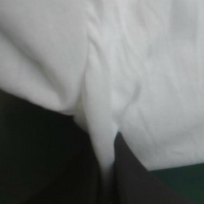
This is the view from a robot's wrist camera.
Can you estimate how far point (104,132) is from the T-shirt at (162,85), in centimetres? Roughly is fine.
Approximately 4 cm.
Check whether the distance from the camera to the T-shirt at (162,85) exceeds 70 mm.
Yes.
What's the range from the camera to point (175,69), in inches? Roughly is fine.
Approximately 4 in.
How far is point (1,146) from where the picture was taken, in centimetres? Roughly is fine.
Its depth is about 11 cm.
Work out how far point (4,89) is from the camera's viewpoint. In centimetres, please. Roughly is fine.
9 cm or so.
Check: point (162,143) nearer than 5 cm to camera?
No.
